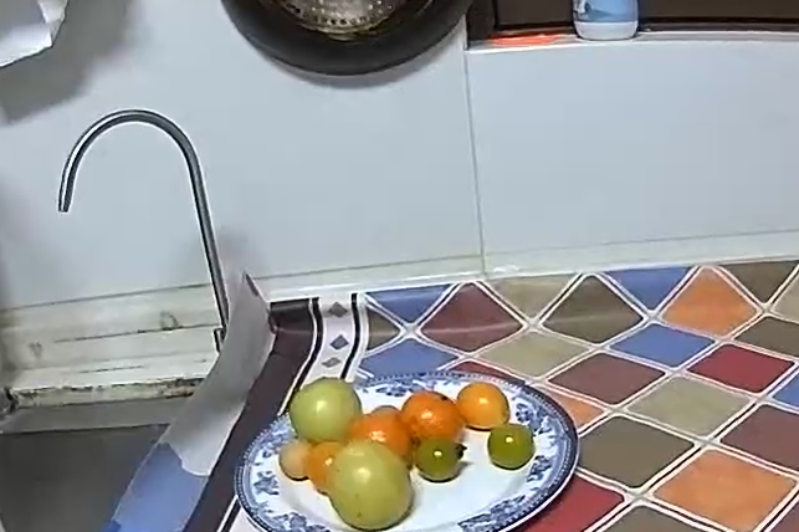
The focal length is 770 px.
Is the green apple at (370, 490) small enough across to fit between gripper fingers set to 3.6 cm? no
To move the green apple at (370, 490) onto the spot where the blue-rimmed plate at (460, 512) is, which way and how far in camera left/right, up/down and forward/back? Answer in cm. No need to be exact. right by 5 cm / down by 2 cm / forward by 2 cm
